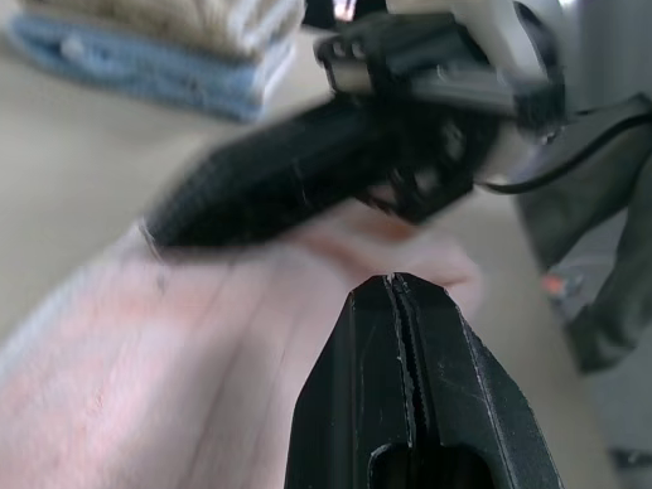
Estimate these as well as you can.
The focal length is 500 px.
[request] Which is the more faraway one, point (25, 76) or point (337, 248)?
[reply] point (25, 76)
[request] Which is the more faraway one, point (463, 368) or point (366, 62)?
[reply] point (366, 62)
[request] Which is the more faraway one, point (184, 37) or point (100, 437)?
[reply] point (184, 37)
